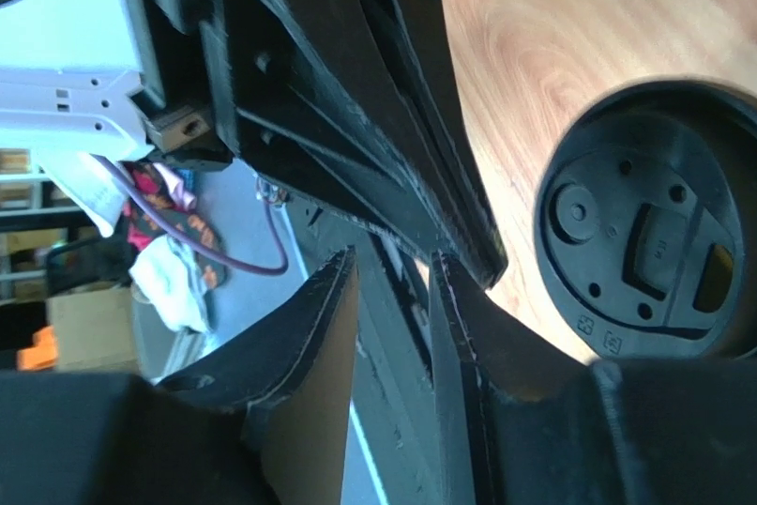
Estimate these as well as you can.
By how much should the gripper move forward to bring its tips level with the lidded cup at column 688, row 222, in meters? 0.009 meters.
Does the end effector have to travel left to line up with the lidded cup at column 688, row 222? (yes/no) No.
